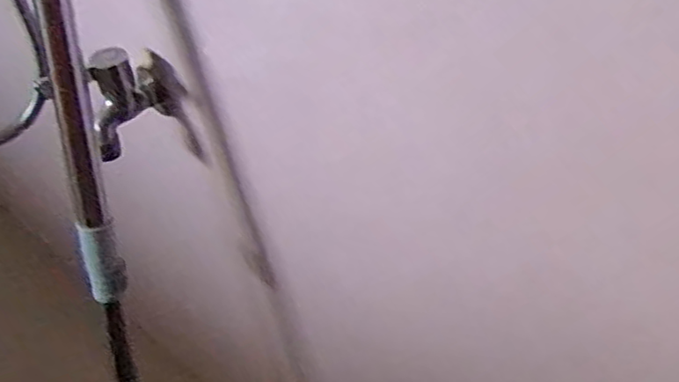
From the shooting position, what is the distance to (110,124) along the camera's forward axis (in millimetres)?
553

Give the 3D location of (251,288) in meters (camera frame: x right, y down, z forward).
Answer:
(-0.086, 0.095, 0.679)

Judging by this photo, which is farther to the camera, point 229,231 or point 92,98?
point 229,231

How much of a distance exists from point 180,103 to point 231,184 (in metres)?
0.095

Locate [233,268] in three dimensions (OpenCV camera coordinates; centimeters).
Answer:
(-10.2, 7.4, 66.6)

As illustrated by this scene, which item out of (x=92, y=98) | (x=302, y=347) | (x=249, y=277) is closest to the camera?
(x=92, y=98)

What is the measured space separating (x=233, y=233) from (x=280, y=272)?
0.253 ft

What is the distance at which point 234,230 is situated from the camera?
64.0 centimetres

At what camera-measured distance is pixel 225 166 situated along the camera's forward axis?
595 millimetres

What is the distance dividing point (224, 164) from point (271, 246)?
0.082 m

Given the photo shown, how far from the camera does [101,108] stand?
54.8cm

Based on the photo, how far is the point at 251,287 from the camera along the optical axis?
26.71 inches

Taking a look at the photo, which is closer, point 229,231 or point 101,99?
point 101,99

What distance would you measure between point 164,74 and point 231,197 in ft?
0.405

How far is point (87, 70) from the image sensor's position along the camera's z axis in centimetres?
52.2

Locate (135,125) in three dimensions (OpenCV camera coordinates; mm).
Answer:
(-168, -54, 571)

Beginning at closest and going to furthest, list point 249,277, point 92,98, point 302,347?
point 92,98
point 302,347
point 249,277

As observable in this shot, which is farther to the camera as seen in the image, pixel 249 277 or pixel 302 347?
pixel 249 277

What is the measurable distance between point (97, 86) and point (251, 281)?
0.792ft

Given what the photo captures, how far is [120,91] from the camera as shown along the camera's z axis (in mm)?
543

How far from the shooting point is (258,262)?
0.647 m

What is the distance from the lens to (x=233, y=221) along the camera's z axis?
634 mm
